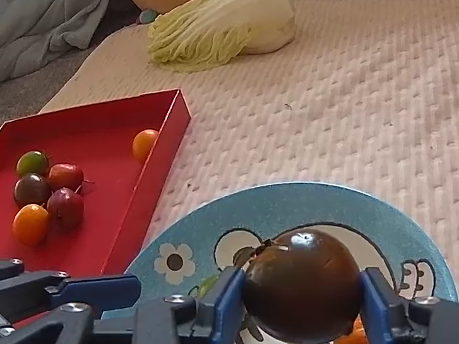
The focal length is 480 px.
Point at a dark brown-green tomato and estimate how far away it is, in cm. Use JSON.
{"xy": [301, 286], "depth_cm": 12.6}
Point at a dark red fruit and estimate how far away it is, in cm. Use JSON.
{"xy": [66, 206], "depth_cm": 35.4}
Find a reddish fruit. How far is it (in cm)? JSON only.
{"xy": [62, 175], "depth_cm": 38.7}
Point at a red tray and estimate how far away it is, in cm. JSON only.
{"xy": [94, 135], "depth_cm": 46.4}
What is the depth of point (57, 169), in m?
0.388
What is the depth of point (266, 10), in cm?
48.3
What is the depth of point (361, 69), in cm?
43.5
